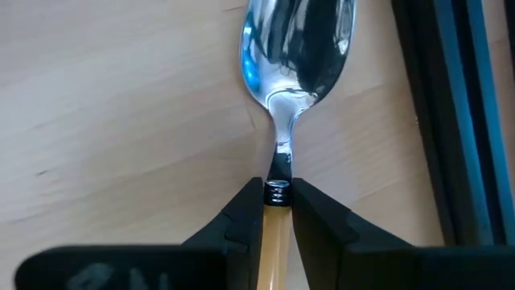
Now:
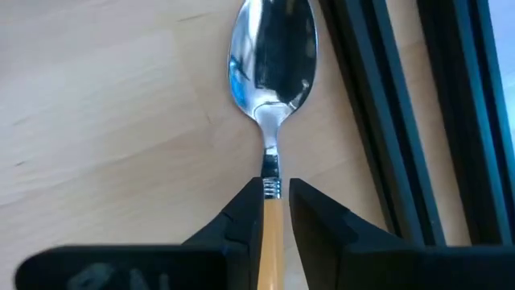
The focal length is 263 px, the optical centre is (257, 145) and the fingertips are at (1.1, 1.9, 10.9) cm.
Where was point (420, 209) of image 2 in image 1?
[496, 229]
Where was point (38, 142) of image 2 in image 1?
[60, 149]
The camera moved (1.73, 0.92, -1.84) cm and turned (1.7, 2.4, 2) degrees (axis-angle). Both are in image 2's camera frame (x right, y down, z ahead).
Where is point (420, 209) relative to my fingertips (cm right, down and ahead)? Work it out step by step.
Match in image 1: (496, 229)
Lens distortion: small
Corrected for the turn = (496, 229) rotated by (-1.7, -2.4, -2) degrees = (481, 226)
Shift in x = 481 - 420 = 61 px
Pixels from centre = 481 - 257 = 224 px
Depth = (focal length * move right - pixels from centre * move ahead) / shift = (263 * 1.73 - 224 * (-1.84)) / 61 = (454.99 - (-412.16)) / 61 = 867.15 / 61 = 14.2 cm
Right of the camera = (x - centre x) * depth / focal length = (420 - 257) * 14.2 / 263 = 8.8 cm
Down from the camera = (y - centre y) * depth / focal length = (209 - 145) * 14.2 / 263 = 3.5 cm
From the fingertips = (right, down, depth) - fingertips = (8.8, 3.5, 14.2) - (1.1, 1.9, 10.9) = (7.7, 1.6, 3.3) cm
Would closing now pinch that exact spot? no
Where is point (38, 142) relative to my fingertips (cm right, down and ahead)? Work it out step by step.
Match in image 1: (60, 149)
Lens distortion: small
Corrected for the turn = (60, 149) rotated by (-1.7, -2.4, -2) degrees = (42, 164)
Shift in y = 164 - 142 = 22 px
Pixels from centre = 164 - 145 = 19 px
Depth = (focal length * move down - pixels from centre * move ahead) / shift = (263 * 0.92 - 19 * (-1.84)) / 22 = (241.96 - (-34.96)) / 22 = 276.92 / 22 = 12.6 cm
Right of the camera: about -10.7 cm
Down from the camera: about -0.2 cm
From the fingertips = (right, down, depth) - fingertips = (-10.7, -0.2, 12.6) - (1.1, 1.9, 10.9) = (-11.8, -2.1, 1.7) cm
Would closing now pinch that exact spot? no
